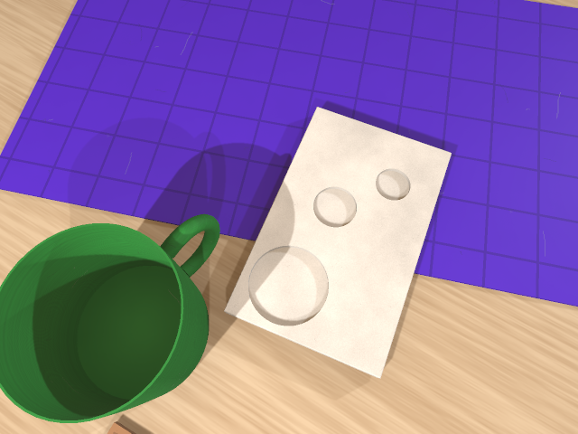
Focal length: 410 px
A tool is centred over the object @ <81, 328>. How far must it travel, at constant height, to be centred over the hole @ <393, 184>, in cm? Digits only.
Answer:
20
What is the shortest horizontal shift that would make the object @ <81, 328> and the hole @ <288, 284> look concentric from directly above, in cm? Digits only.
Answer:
10
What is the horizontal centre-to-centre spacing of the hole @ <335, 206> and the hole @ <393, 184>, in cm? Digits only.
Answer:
5
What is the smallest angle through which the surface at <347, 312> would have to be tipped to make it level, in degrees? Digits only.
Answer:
0
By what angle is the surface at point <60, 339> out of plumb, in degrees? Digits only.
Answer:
3
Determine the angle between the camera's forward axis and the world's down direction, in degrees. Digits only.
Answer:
20
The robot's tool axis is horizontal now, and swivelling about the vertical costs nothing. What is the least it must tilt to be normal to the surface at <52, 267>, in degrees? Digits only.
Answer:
2
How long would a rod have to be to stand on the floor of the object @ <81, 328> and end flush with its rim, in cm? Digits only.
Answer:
8
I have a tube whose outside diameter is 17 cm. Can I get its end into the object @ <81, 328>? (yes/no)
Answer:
No.
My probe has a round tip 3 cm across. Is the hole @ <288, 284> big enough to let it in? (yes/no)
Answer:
Yes.
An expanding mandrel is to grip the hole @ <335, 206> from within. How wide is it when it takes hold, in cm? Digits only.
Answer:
3
